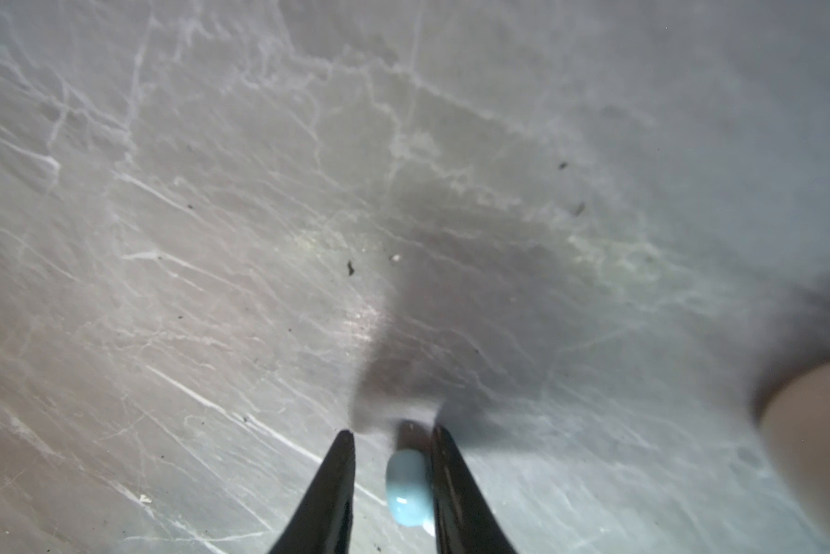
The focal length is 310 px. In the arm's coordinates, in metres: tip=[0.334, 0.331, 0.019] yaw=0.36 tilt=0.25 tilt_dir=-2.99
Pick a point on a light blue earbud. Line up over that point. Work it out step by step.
Light blue earbud: at (405, 485)
Going straight down, the gripper lands at: (392, 431)
Error right in the picture ≈ 0.007 m
Error up in the picture ≈ -0.007 m
Picture right, in the arm's axes = (cos(yaw), sin(yaw)) = (cos(0.36), sin(0.36)) = (0.936, 0.352)
Picture up, in the arm's axes = (-sin(yaw), cos(yaw)) = (-0.352, 0.936)
Move = error right · picture right + error up · picture up = 0.007 · (0.936, 0.352) + (-0.007) · (-0.352, 0.936) = (0.009, -0.004) m
Target = tip + move = (0.334, 0.331) + (0.009, -0.004) = (0.343, 0.327) m
Distance to move = √(0.009² + (-0.004)²) = 0.010 m
Lined up before the move (within 0.02 m)? 0.010 < 0.02, so yes
